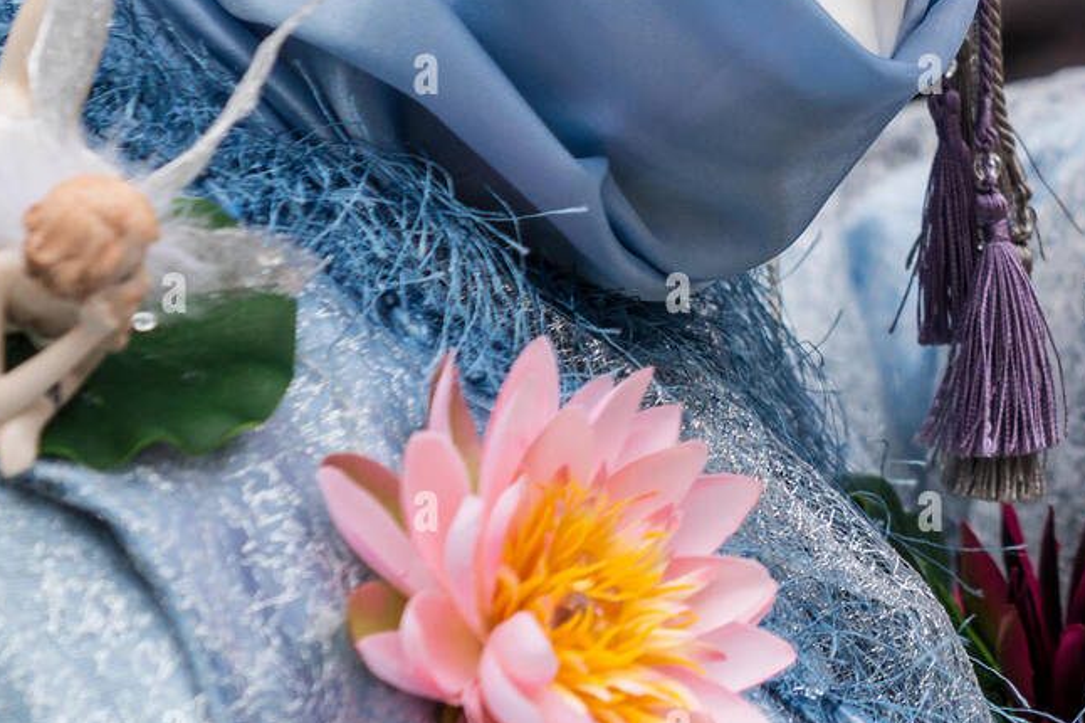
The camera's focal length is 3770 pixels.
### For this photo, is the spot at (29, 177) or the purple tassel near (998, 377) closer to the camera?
The spot at (29, 177).

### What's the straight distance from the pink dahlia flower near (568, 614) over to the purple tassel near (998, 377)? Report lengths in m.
0.251 m.

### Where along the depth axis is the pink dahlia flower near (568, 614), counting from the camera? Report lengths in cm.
83.5 cm.

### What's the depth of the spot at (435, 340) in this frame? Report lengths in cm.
90.8 cm.

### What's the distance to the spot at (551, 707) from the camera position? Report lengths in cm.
81.5 cm.

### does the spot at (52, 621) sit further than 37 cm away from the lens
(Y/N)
Y.

